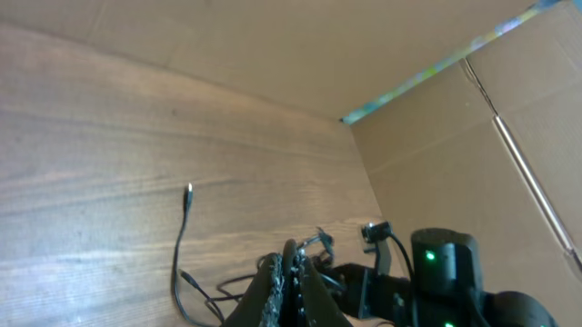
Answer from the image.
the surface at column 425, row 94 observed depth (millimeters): 983
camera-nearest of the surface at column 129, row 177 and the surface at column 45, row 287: surface at column 45, row 287
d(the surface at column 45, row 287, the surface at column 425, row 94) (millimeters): 1048
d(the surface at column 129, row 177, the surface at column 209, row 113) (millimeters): 244
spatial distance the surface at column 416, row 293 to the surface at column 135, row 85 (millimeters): 590
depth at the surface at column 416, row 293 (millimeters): 351
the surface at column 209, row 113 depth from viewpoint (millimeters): 675
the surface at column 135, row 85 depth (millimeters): 570
